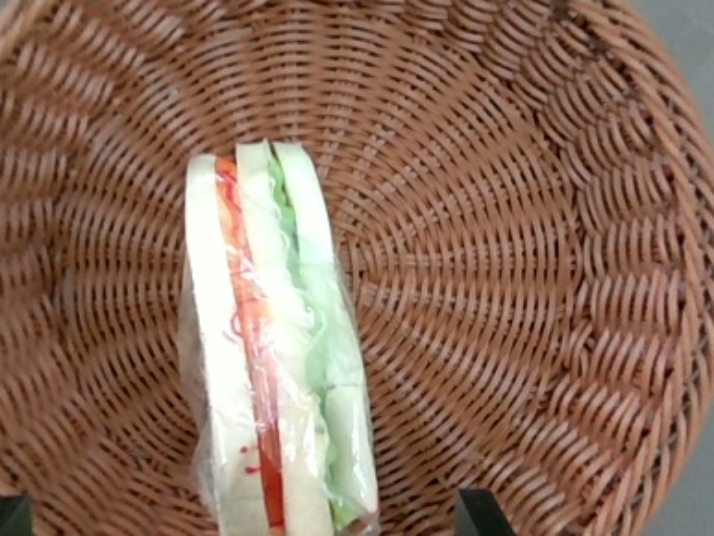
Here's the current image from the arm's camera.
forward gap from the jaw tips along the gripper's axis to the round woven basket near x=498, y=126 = 14.2 cm
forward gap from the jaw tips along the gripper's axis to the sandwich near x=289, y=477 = 3.1 cm
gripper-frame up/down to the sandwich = 1.9 cm down
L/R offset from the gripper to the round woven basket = 9.7 cm right
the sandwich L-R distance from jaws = 1.2 cm right
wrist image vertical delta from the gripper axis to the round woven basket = 7.6 cm up
